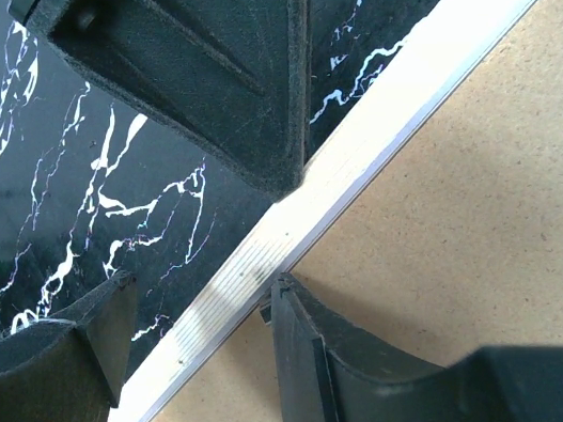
1. Guess how far point (250, 121) is from the lens.
Around 12.4 cm.
2. What's the camera's distance to point (450, 290)?
Depth: 12.9 cm.
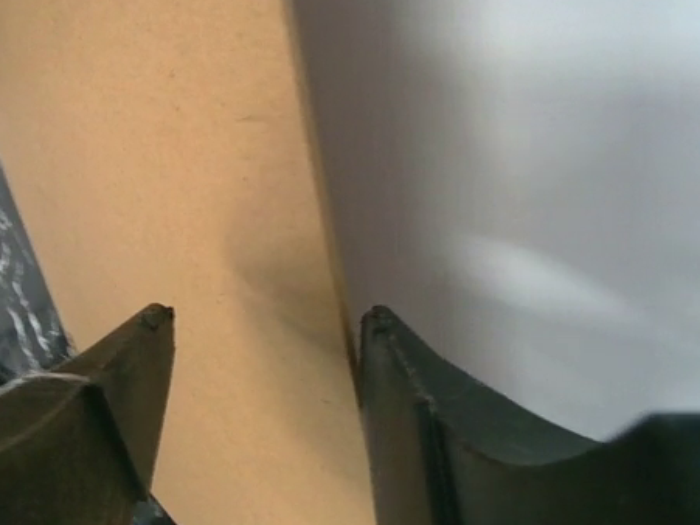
3. Guess how far point (377, 216) is from the lens.
Around 20.3 cm.
4. What's the camera's distance to point (362, 92)?
Depth: 18.6 cm.
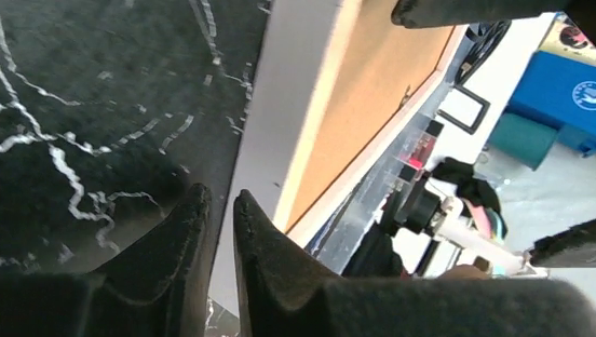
5. Guess how far point (422, 34) is from the lens.
Around 30.7 cm.
6. What's the camera's distance to point (423, 173)?
Depth: 111.5 cm.
